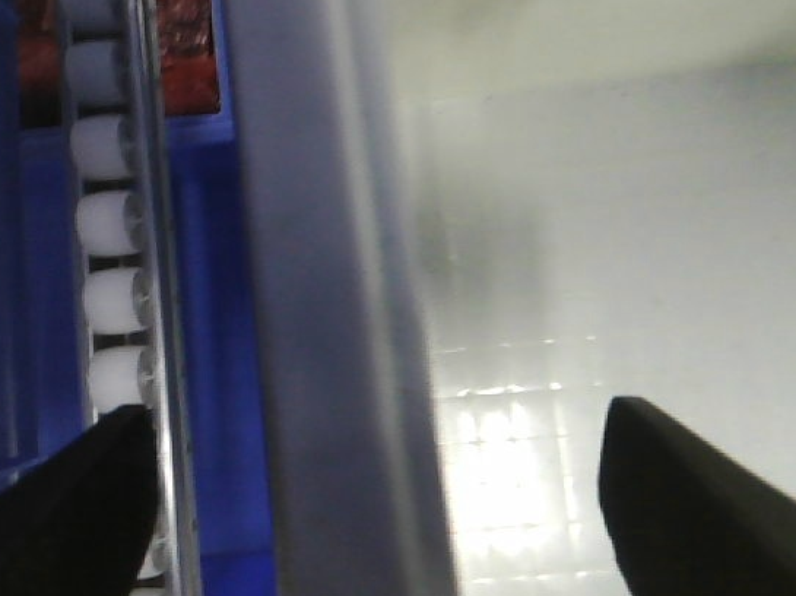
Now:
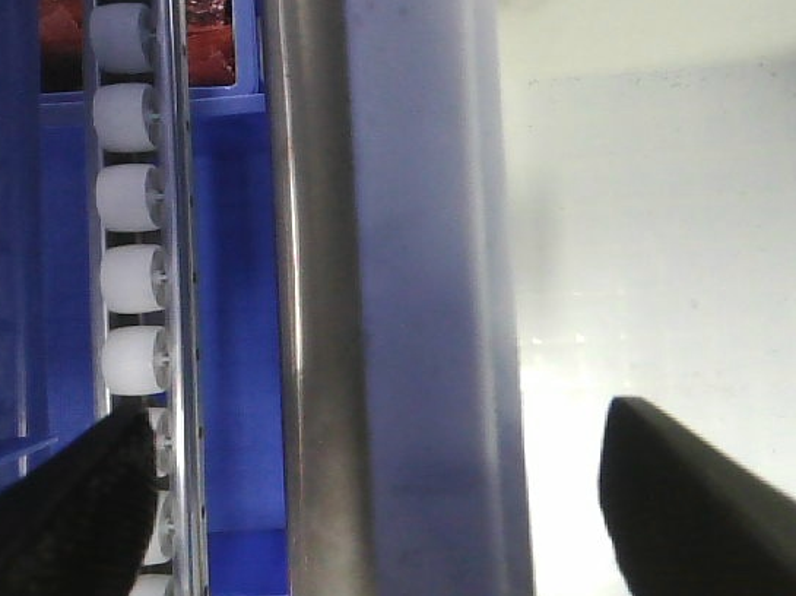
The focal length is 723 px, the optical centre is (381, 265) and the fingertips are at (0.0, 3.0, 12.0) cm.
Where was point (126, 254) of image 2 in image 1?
[108, 278]
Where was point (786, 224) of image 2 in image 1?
[740, 223]
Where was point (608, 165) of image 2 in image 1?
[567, 173]
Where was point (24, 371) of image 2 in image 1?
[12, 394]
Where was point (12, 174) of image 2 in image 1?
out of view
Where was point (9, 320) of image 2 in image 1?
out of view
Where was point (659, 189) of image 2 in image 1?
[618, 194]
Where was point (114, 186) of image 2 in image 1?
[94, 212]
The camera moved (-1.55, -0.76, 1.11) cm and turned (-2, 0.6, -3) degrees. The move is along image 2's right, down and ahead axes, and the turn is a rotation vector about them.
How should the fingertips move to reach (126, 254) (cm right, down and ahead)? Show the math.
Match in image 1: (108, 278)
Lens distortion: small
Without the rotation = (108, 278) rotated by (2, -0.6, 3) degrees = (100, 238)
Shift in x = 100 - 126 = -26 px
Pixels from centre = 100 - 381 = -281 px
Depth = (focal length * move right - pixels from centre * move ahead) / shift = (723 * (-1.55) - (-281) * 1.11) / (-26) = (-1120.65 - (-311.91)) / (-26) = -808.74 / (-26) = 31.1 cm
Right of the camera = (x - centre x) * depth / focal length = (126 - 381) * 31.1 / 723 = -11.0 cm
Down from the camera = (y - centre y) * depth / focal length = (254 - 265) * 31.1 / 723 = -0.5 cm
From the fingertips = (right, down, depth) - fingertips = (-11.0, -0.5, 31.1) - (0.0, 3.0, 12.0) = (-11.0, -3.5, 19.1) cm
Is that point where the fingertips would close? no
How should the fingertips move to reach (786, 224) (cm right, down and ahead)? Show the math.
Match in image 1: (740, 223)
Lens distortion: small
Without the rotation = (740, 223) rotated by (2, -0.6, 3) degrees = (734, 217)
Shift in x = 734 - 786 = -52 px
Pixels from centre = 734 - 381 = 353 px
Depth = (focal length * move right - pixels from centre * move ahead) / shift = (723 * (-1.55) - 353 * 1.11) / (-52) = (-1120.65 - 391.83) / (-52) = -1512.48 / (-52) = 29.1 cm
Right of the camera: about 16.2 cm
Down from the camera: about -1.6 cm
From the fingertips = (right, down, depth) - fingertips = (16.2, -1.6, 29.1) - (0.0, 3.0, 12.0) = (16.2, -4.6, 17.1) cm
Is that point where the fingertips would close? no
